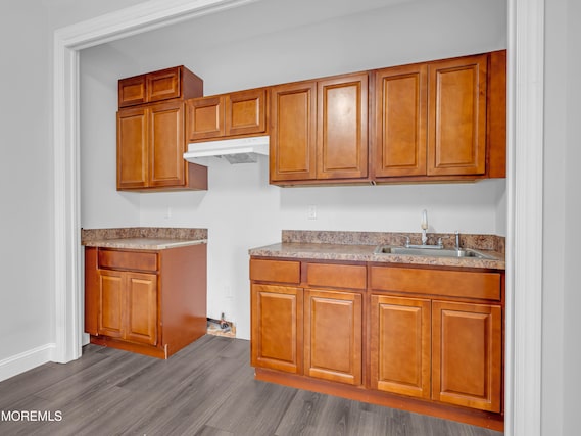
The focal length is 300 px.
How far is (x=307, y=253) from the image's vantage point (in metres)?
2.01

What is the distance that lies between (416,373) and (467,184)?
1346 millimetres

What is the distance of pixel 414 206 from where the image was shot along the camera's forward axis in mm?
2334

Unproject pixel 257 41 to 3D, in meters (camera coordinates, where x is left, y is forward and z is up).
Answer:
(0.31, 2.80, 1.64)

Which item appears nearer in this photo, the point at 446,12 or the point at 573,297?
the point at 573,297

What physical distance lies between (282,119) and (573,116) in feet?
5.44

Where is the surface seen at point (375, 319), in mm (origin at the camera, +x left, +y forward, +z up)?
(-520, 1864, -622)

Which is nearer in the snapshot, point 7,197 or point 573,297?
point 573,297

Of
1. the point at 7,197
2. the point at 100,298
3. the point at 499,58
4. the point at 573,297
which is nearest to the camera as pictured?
the point at 573,297

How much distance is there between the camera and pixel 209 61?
2.98 meters

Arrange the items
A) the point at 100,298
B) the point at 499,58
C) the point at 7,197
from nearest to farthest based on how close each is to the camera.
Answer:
the point at 499,58 → the point at 7,197 → the point at 100,298

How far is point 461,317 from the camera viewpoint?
5.60ft

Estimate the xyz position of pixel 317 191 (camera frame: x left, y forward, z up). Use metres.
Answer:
(-0.23, 2.61, 0.23)

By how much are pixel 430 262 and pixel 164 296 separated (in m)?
2.03

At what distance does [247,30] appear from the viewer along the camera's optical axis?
2698 millimetres

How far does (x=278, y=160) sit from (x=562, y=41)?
1.65m

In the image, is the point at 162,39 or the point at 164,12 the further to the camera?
the point at 162,39

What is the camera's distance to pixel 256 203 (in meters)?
2.83

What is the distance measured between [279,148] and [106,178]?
1.86m

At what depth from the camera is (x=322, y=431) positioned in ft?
5.44

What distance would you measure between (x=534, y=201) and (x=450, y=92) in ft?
3.00

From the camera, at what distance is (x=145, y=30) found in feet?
7.34

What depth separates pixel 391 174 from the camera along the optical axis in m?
2.05
